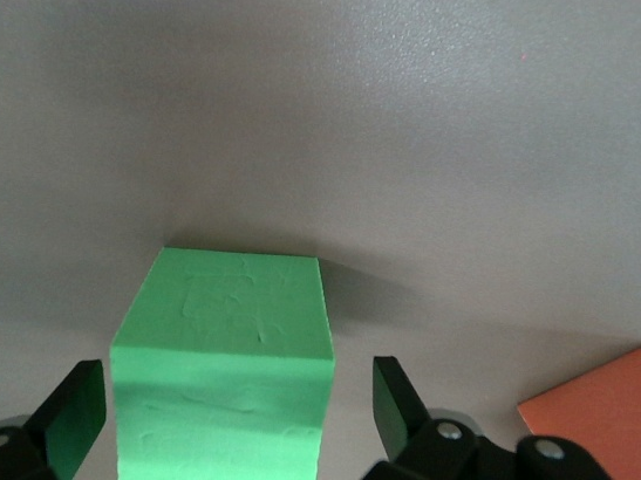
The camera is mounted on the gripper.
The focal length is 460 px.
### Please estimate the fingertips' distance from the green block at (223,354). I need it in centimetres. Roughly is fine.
4 cm.

